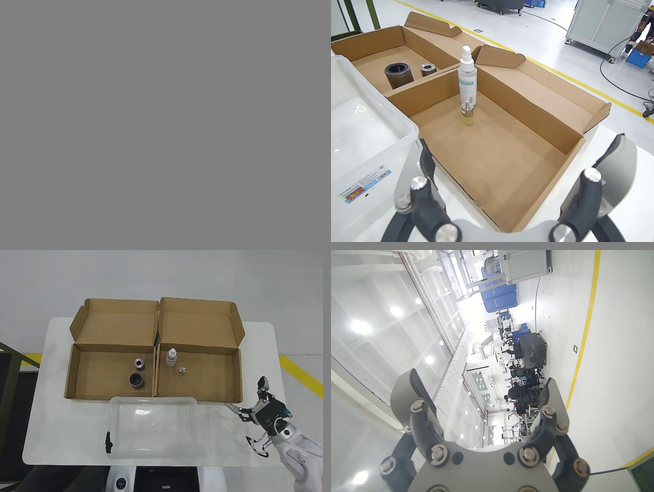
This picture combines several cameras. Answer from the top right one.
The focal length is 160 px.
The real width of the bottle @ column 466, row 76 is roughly 3.9 cm.
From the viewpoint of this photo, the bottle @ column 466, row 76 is 32.6 cm away.
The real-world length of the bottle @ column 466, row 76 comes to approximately 11.0 cm.
